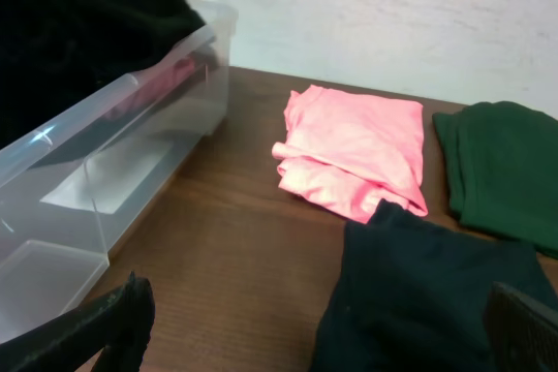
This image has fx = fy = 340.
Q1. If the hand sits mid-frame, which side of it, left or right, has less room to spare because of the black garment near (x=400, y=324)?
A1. Right.

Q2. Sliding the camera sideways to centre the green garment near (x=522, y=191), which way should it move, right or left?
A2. Right.

